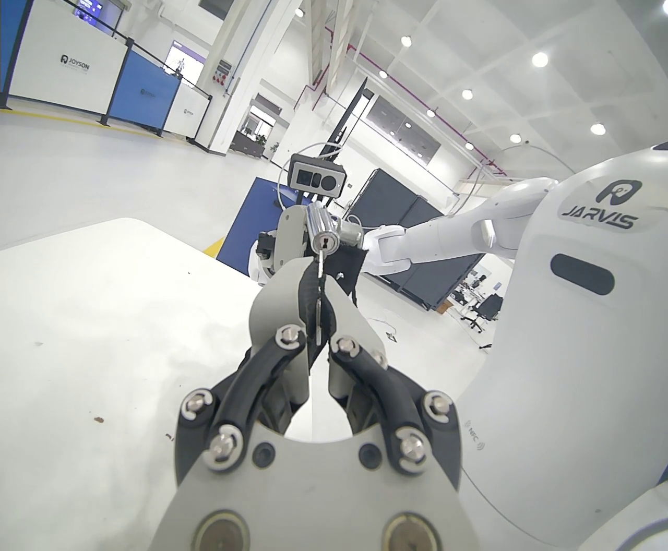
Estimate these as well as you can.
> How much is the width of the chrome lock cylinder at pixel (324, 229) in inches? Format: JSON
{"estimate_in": 0.7}
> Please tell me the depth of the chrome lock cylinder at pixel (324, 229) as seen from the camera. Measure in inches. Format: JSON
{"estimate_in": 6.5}
